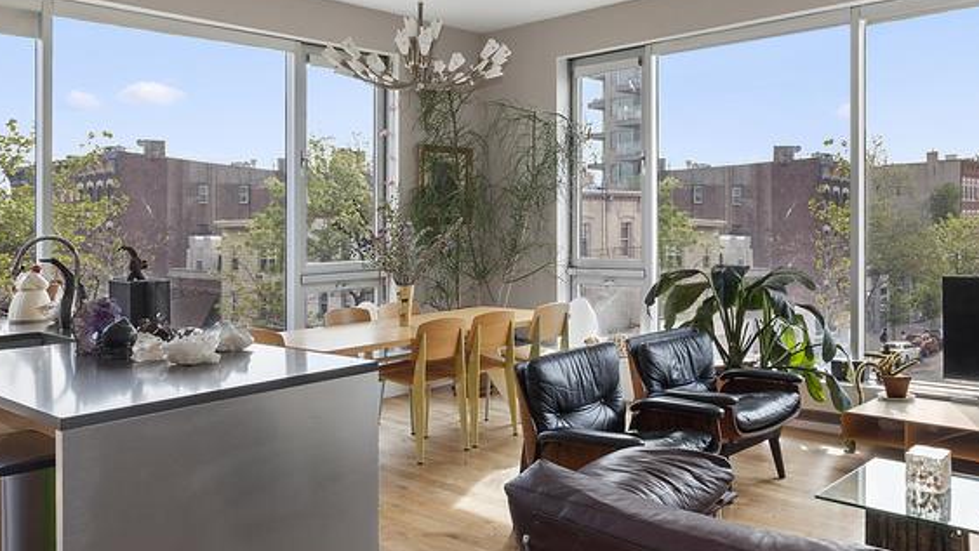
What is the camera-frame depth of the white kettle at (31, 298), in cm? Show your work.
Edges: (36, 265), (36, 323)
Real size across the line of sight ≈ 24.2 cm
Size in pixels = 323 − 265 = 58 px
Focal length ≈ 840 px
Distance = focal length × real size ÷ size in pixels = 840 × 24.2 ÷ 58 = 350.5 cm
